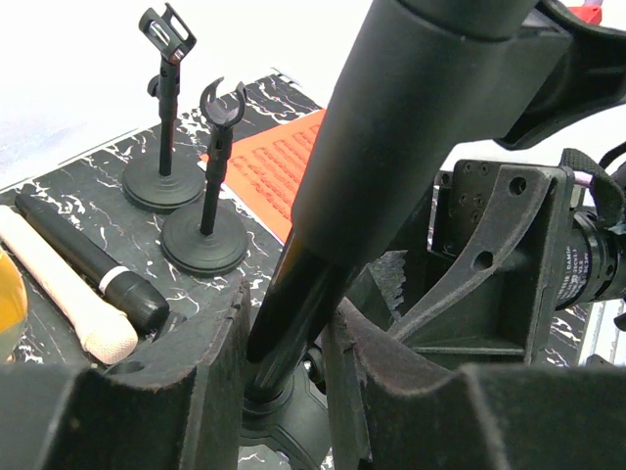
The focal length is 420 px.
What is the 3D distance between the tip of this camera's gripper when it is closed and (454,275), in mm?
72

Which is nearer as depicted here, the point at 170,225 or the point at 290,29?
the point at 170,225

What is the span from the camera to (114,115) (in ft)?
1.986

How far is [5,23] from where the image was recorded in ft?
1.380

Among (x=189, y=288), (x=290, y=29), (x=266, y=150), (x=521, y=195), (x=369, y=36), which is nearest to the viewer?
(x=369, y=36)

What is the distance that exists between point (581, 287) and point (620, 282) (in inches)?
1.32

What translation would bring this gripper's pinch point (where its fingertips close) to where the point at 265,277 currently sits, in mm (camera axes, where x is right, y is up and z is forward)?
(-52, -35, 394)

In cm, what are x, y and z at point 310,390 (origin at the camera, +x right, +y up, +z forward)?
(-0.1, -6.1, 16.5)

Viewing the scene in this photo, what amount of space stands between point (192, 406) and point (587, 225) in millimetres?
219

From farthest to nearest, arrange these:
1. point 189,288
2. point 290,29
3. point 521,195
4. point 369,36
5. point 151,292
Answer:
point 290,29, point 189,288, point 151,292, point 521,195, point 369,36

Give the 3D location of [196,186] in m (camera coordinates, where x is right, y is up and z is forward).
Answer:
(-0.163, 0.067, 0.582)

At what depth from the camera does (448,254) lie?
0.725 feet

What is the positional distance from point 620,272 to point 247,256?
41.1 centimetres

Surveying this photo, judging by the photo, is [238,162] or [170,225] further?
[238,162]

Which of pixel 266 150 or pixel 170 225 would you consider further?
pixel 266 150

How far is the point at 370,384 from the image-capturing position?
6.2 cm

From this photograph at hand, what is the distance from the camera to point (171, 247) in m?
0.510

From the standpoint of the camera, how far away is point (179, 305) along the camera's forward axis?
482 millimetres

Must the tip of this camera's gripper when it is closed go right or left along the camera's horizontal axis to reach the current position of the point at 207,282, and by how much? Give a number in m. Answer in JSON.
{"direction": "left", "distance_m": 0.119}

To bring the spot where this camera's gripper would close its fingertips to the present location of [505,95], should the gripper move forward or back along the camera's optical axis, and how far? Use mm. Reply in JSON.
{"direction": "back", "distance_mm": 68}

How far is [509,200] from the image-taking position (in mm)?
171

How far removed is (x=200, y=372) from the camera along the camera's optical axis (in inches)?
2.75

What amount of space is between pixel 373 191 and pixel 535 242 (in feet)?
0.392

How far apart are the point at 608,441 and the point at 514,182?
0.516ft

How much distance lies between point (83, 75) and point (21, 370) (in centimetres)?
60.8

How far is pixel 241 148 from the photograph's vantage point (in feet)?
2.239

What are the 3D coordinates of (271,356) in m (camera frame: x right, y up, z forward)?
(-0.012, -0.035, 0.122)
